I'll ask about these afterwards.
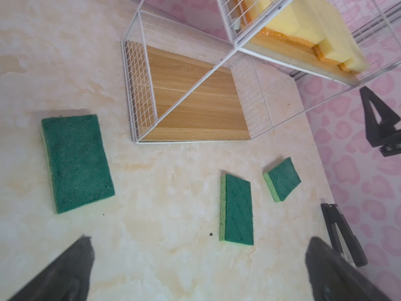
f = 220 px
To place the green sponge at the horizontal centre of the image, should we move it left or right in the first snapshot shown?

right

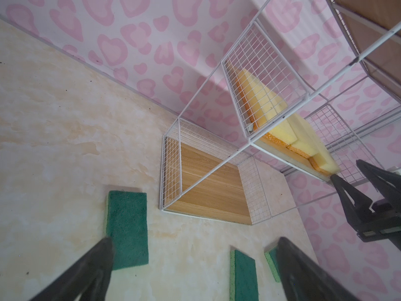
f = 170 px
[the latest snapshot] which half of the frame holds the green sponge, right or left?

left

